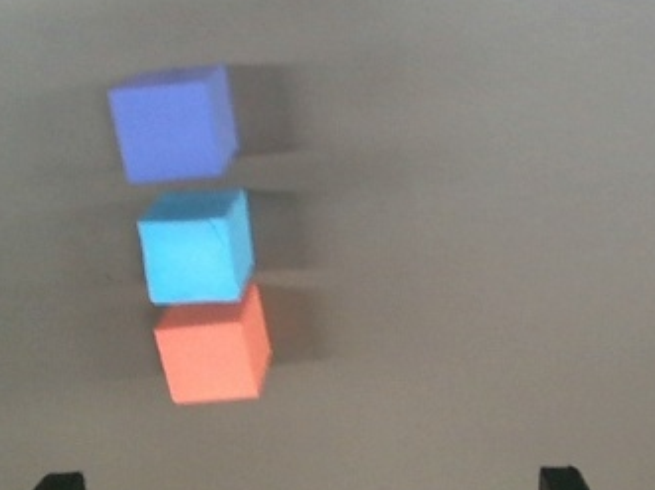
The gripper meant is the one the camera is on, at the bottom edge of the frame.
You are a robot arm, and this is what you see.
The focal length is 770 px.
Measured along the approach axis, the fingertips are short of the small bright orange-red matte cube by 36.4 centimetres.
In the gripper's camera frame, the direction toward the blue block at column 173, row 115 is up.
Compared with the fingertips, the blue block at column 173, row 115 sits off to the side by 10.4 centimetres to the left.
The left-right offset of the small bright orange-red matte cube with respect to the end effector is 9.2 centimetres to the left.
